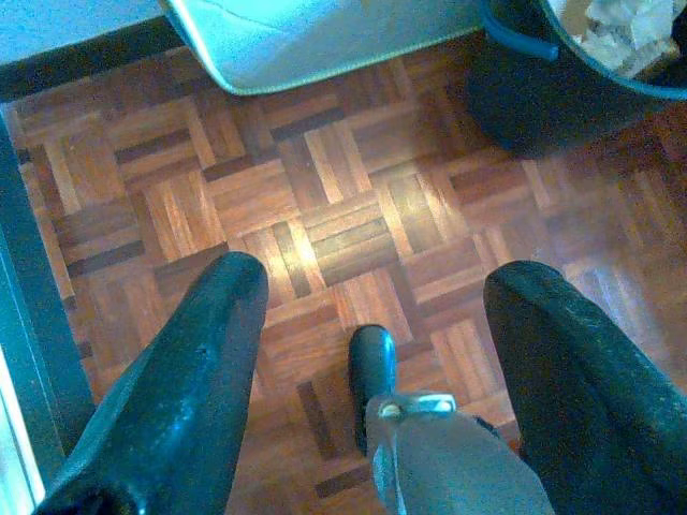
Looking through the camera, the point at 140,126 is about 700 mm away.
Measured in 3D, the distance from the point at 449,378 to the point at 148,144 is 609 mm.
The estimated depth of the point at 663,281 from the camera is 699 mm.
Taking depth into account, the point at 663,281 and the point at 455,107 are 443 mm apart.
